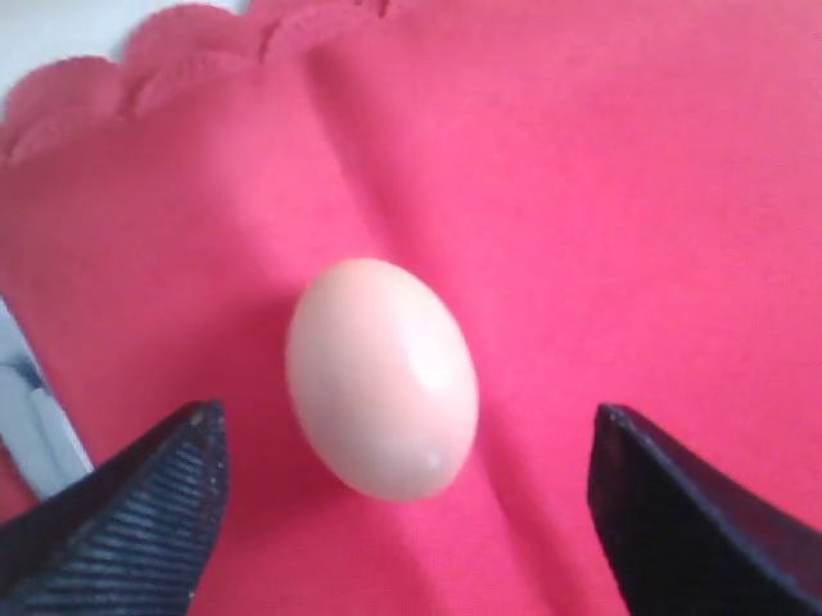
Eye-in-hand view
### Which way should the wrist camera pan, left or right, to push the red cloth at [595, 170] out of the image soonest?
Left

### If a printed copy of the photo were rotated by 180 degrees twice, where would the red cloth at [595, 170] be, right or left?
Right

